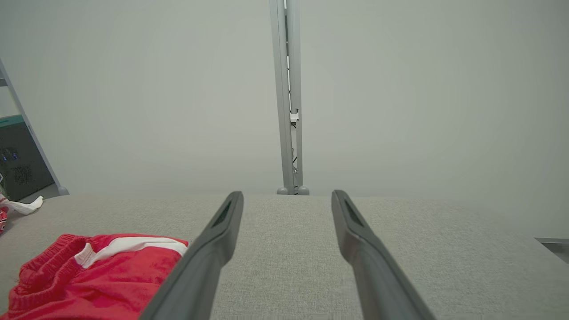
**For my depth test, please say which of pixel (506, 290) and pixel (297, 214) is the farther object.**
pixel (297, 214)

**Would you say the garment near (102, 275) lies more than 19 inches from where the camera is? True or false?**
false

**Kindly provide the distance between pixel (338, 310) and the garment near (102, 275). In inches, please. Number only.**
10.3

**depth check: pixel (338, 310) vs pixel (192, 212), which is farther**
pixel (192, 212)

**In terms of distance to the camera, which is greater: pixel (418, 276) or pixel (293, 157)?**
pixel (293, 157)

